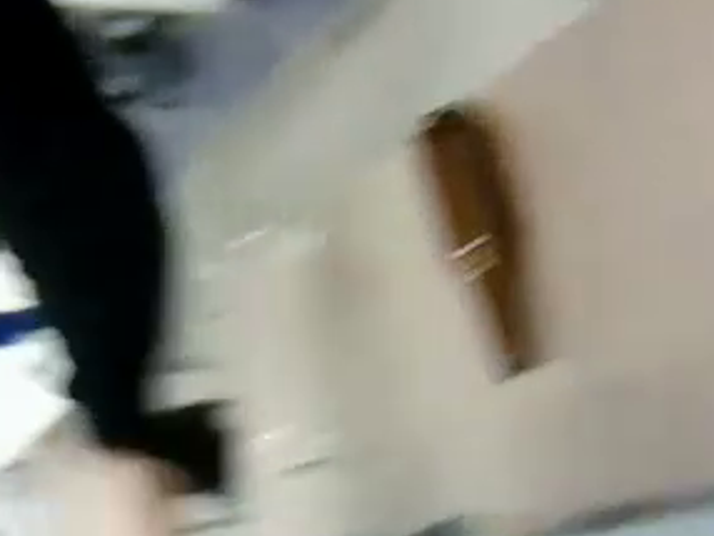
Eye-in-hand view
Tell me the distance from the camera to point (592, 454). In mm, please. 569 mm.
What is the true 3D distance from point (592, 123) to point (205, 150)? In mm, please. 2807 mm.
Depth reading at point (205, 150)? In mm, please. 3268 mm.
How far does the camera sit from point (592, 123)? In mm, please. 570 mm.
Can you estimate how far point (592, 454) is from point (205, 23)? In mm, please. 3017 mm.
What's the z-distance of point (652, 43) from the camera? In mm, please. 525 mm.
Could you estimate how far point (205, 23) is from the camera? In mm, please. 3308 mm.
camera to point (655, 138) distance pls
In mm, please. 526 mm.
